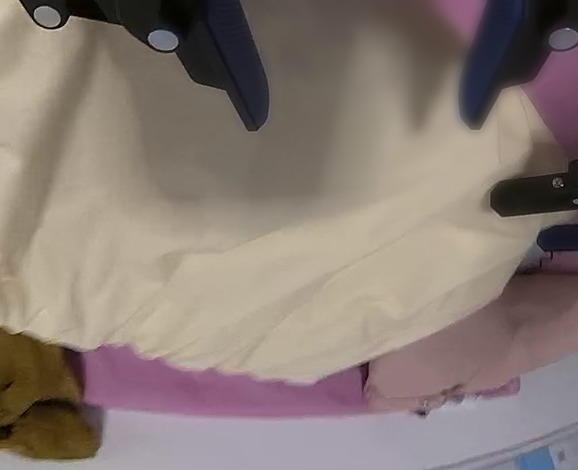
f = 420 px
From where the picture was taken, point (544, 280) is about fourteen inches away.
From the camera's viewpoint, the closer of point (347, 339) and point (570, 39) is point (570, 39).
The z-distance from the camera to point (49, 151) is six inches.
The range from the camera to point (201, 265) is nine inches.
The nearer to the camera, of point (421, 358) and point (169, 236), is point (169, 236).
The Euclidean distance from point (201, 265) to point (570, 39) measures eight inches.
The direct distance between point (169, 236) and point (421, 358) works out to twelve inches.
